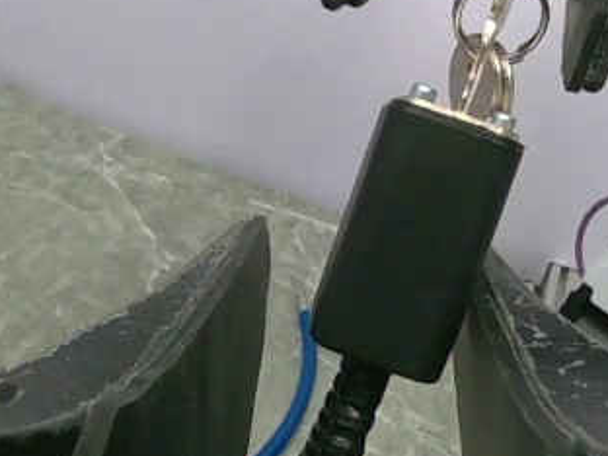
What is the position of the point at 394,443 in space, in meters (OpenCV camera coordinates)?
(0.070, 0.159, 0.642)

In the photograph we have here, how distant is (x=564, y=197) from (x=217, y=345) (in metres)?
0.810

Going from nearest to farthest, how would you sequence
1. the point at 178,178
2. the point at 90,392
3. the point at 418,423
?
the point at 90,392, the point at 418,423, the point at 178,178

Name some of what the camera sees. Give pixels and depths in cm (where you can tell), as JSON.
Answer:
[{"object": "silver key", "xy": [484, 84], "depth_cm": 10.0}, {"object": "ring", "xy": [499, 26]}]

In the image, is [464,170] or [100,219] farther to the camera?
[100,219]

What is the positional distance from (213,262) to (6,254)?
2.187ft

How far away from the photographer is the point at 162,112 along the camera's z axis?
100.1 centimetres

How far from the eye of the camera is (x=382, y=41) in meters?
0.863

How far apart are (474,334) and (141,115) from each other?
939mm

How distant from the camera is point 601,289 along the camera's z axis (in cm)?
56.4

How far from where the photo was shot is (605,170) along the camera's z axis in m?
0.836

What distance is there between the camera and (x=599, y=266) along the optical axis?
56.6 centimetres

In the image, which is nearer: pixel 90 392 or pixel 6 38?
pixel 90 392

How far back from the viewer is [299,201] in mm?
920

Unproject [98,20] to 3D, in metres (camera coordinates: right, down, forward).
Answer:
(-0.234, -0.240, 0.980)

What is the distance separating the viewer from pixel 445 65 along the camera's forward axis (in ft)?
2.789

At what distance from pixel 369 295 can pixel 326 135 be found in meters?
0.844

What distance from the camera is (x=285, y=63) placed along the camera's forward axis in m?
0.915
